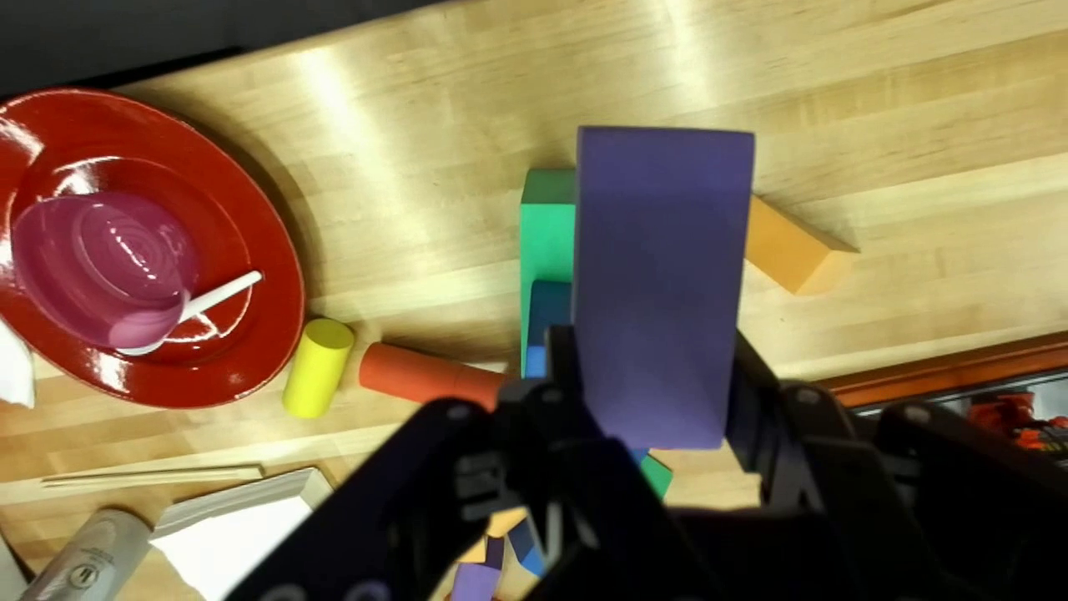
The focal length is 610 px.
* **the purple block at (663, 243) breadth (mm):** 37
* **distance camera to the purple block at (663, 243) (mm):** 136
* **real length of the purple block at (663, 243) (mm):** 74
